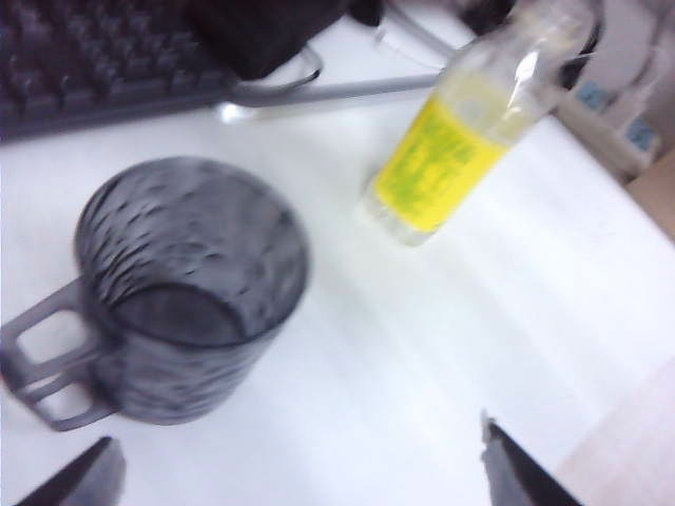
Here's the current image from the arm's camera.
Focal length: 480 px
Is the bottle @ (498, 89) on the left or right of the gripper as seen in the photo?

right

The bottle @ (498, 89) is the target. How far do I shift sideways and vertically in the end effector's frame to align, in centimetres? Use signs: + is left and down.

-8.4, -3.5

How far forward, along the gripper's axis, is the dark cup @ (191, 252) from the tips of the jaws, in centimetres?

14.2

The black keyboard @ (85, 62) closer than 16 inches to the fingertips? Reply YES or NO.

YES

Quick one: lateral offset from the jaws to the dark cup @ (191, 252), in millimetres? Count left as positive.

+68

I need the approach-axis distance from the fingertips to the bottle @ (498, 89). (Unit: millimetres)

187

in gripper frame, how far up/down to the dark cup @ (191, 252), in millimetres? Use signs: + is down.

+34

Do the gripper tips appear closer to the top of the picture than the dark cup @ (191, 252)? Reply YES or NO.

NO

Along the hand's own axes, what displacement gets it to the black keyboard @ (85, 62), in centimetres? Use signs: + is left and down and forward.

+14.5, -4.1, +23.3

